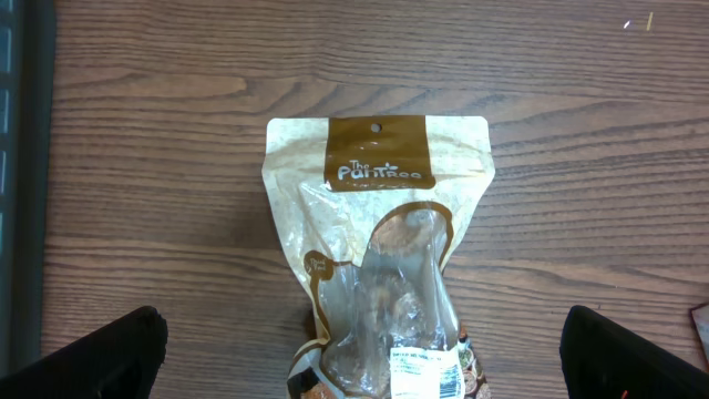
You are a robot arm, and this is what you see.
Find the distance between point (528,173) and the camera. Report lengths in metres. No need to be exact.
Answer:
0.26 metres
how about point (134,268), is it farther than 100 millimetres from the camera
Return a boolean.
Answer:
true
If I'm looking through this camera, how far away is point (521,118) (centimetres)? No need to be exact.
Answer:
26 centimetres
